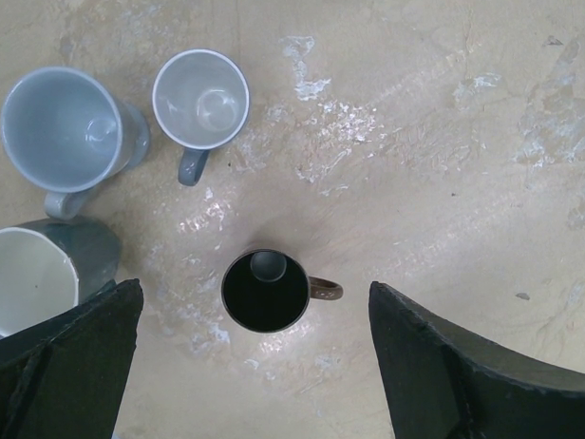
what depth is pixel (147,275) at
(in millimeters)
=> 392 millimeters
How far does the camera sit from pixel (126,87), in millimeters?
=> 365 millimeters
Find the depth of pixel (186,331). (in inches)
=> 15.8 inches
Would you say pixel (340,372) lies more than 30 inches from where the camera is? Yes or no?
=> No
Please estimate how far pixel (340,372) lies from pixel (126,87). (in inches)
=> 13.5 inches
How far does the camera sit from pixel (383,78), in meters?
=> 0.372 meters
